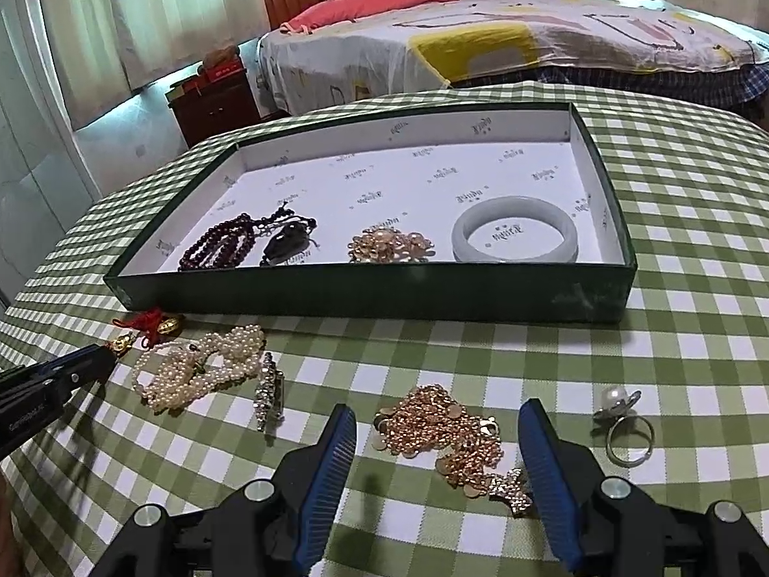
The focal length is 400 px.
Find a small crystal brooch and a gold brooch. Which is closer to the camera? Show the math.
Small crystal brooch: pixel (513, 493), depth ≈ 12.6 cm
Gold brooch: pixel (391, 246), depth ≈ 21.5 cm
Depths: 12.6 < 21.5
Answer: small crystal brooch
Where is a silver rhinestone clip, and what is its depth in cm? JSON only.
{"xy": [269, 389], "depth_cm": 16.2}
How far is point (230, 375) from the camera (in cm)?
17.8
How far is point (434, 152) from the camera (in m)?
0.315
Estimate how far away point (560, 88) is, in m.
0.466
